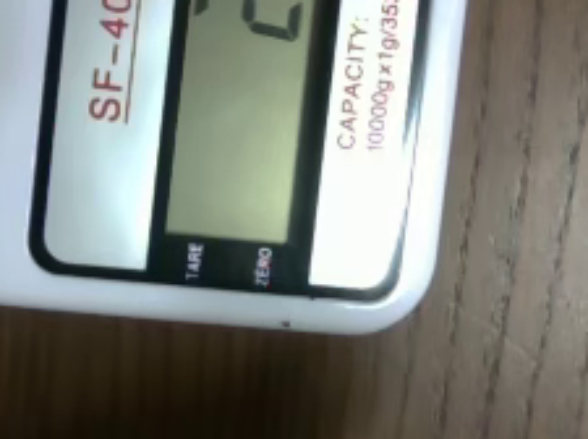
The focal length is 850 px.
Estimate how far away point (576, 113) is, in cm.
15.0
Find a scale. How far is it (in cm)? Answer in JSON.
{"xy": [95, 111], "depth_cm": 12.4}
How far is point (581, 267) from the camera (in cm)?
15.1
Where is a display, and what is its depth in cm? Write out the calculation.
Position in the image: (252, 9)
Edges: (184, 58), (306, 73)
Apparent span = √((306 − 184)² + (73 − 58)²) = 123 px
Physical span ≈ 1.9 cm
Depth = focal length × physical span ÷ apparent span = 850 × 1.9 ÷ 123 = 13.1 cm
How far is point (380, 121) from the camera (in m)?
0.13
